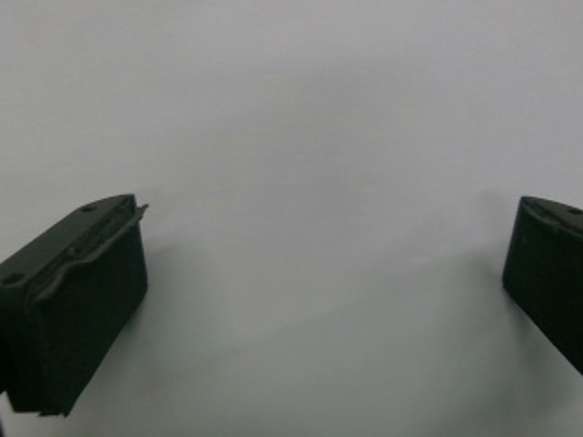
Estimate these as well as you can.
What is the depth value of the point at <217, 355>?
9.4 centimetres
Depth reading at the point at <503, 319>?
9.4 centimetres
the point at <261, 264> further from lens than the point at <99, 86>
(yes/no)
no
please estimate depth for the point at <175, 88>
12.1 centimetres
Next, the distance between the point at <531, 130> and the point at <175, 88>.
10.8 centimetres
